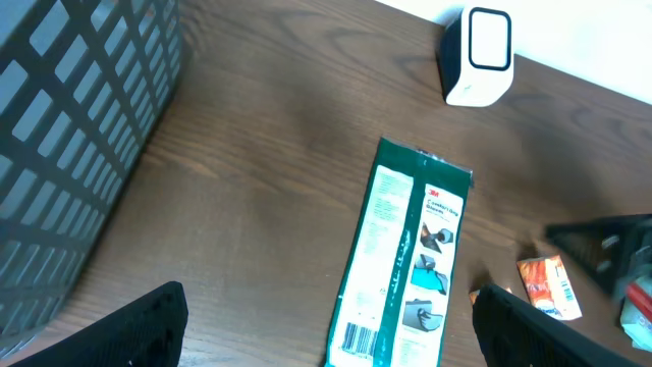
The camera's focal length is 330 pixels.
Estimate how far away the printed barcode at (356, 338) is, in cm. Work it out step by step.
Real size ~ 3.4 cm
Opposite edges: (344, 336), (374, 343)
Size in pixels = sqrt((374 - 344)**2 + (343 - 336)**2) = 31 px
Distance from the camera = focal length * real size / size in pixels = 330 * 3.4 / 31 = 36.2 cm
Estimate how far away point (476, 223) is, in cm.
45.8
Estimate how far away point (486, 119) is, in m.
0.52
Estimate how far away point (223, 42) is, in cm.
44.3
